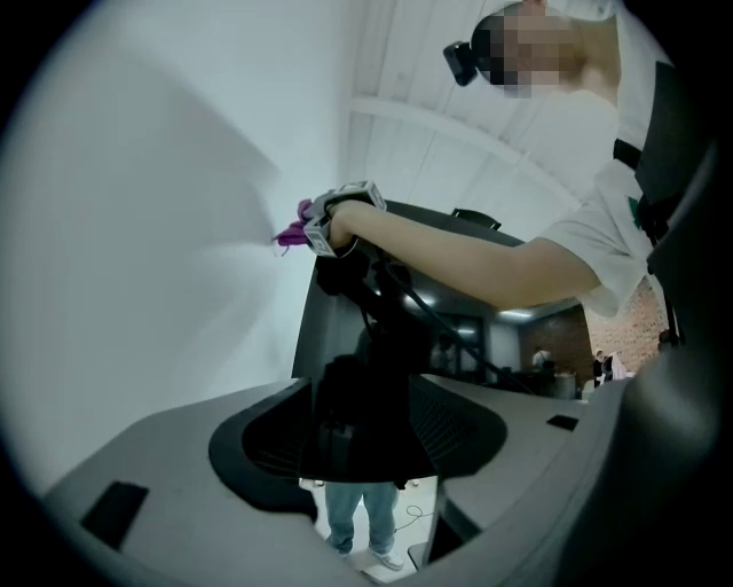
> Figure out whether the surface at [359, 146] or the surface at [439, 205] is nearer the camera. Reply in plain English.
Comparing how far the surface at [439, 205] and the surface at [359, 146] are from the camera, the nearer is the surface at [359, 146].
> Figure out whether the surface at [454, 195] or the surface at [373, 147] is nearer the camera. Reply in plain English.
Comparing how far the surface at [373, 147] and the surface at [454, 195] are from the camera, the nearer is the surface at [373, 147].
> From where this photo was taken, how far away is the surface at [361, 158]? In feet, please. Reply in plain English.
Measured from the camera, the surface at [361, 158] is 4.7 ft away.
> How far into the scene is the surface at [397, 159], counting from the camera? In feet, please. Reply in plain English.
The distance from the camera to the surface at [397, 159] is 4.7 ft.
> What's the distance from my viewpoint to the surface at [424, 153]? In feet, please. Reply in plain English.
The surface at [424, 153] is at a depth of 4.3 ft.
